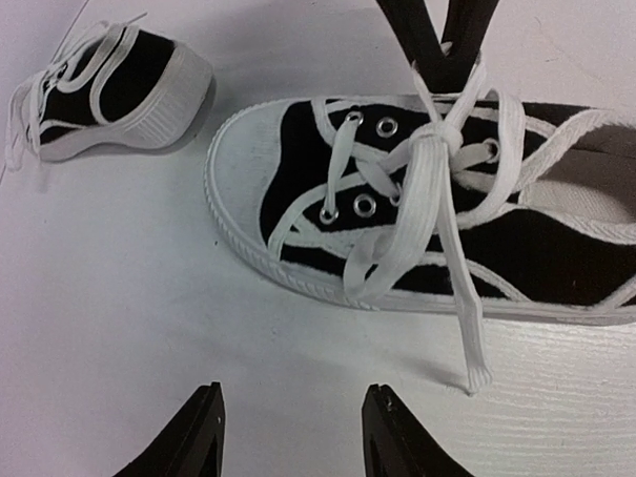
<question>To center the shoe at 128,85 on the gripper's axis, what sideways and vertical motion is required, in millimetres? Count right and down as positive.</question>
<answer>-102, -78</answer>
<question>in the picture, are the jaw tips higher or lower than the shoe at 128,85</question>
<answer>lower</answer>
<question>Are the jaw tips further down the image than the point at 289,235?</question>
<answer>yes</answer>
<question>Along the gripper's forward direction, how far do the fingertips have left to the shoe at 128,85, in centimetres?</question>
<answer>14.2</answer>
